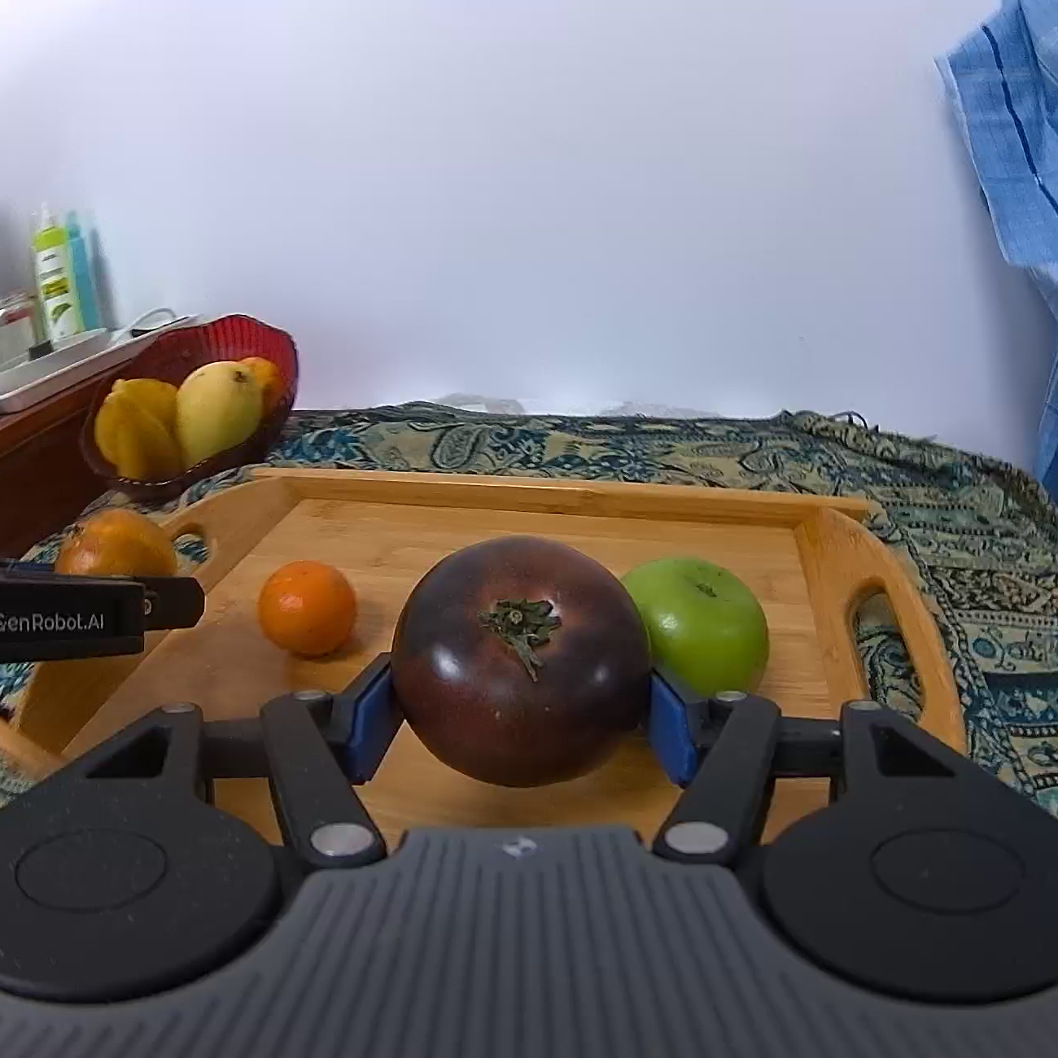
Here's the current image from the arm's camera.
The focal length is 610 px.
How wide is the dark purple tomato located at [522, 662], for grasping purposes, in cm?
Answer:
5.5 centimeters.
